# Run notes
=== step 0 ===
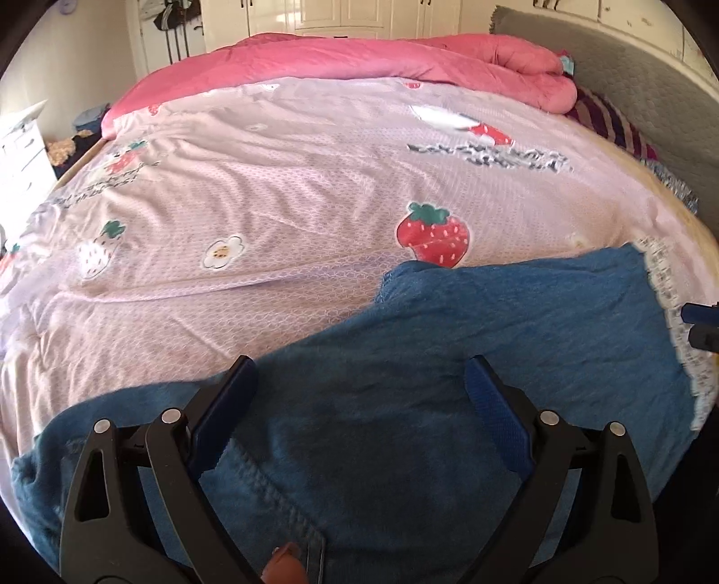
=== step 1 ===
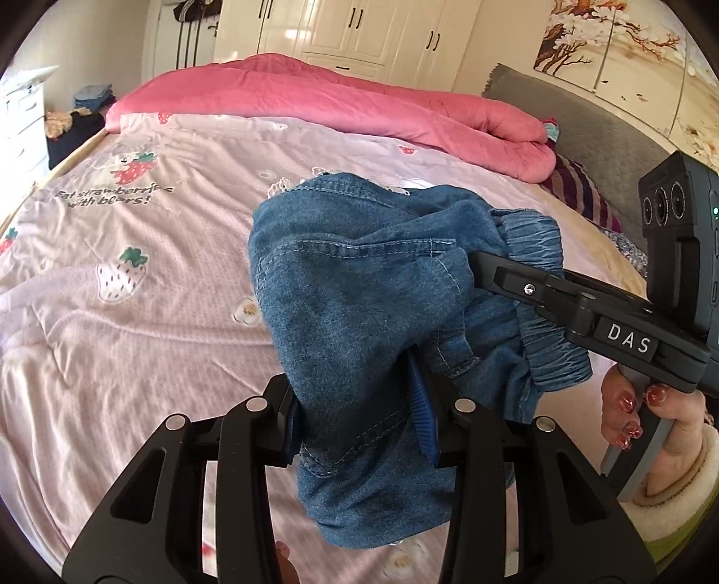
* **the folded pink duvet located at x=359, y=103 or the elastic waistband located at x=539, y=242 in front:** elastic waistband
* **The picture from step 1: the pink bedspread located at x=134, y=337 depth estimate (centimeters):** 17.3
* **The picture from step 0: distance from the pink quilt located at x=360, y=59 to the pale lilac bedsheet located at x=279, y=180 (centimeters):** 48.8
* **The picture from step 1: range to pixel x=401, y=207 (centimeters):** 14.3
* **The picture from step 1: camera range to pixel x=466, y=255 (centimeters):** 12.2
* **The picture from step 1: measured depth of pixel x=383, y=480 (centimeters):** 9.3
